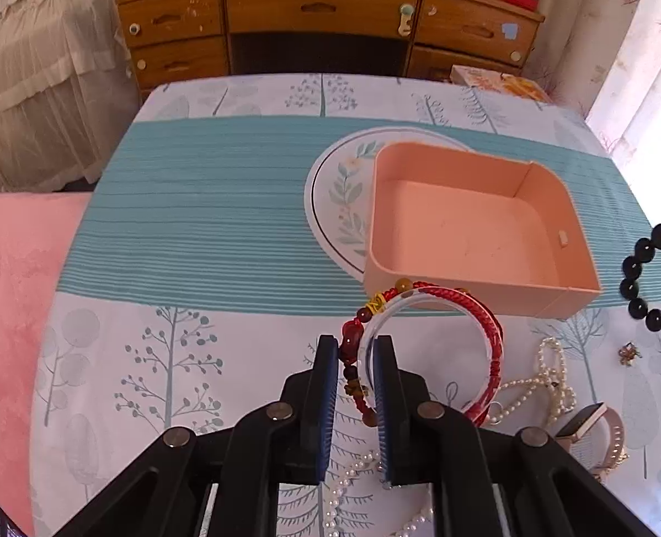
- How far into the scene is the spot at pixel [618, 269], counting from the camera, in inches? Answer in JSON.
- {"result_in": 9.9}
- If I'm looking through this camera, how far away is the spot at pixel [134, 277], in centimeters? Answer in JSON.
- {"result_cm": 23.9}
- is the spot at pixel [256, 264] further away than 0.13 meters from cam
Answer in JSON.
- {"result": true}
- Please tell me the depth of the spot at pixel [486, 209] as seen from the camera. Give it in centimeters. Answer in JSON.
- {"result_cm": 28.0}
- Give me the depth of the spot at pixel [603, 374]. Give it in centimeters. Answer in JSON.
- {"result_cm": 20.0}
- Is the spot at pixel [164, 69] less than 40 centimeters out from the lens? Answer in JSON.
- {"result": false}
